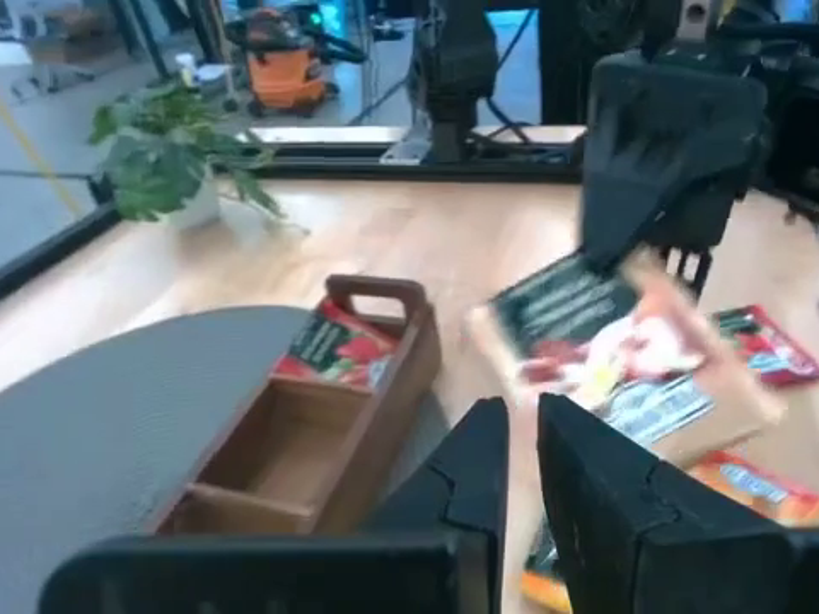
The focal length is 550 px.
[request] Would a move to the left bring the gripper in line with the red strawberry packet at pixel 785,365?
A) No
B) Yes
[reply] A)
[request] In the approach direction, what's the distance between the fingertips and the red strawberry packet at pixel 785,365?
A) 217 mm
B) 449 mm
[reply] A)
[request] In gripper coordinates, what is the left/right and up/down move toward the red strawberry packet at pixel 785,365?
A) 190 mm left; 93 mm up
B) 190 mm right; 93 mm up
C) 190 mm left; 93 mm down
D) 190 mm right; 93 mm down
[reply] D)
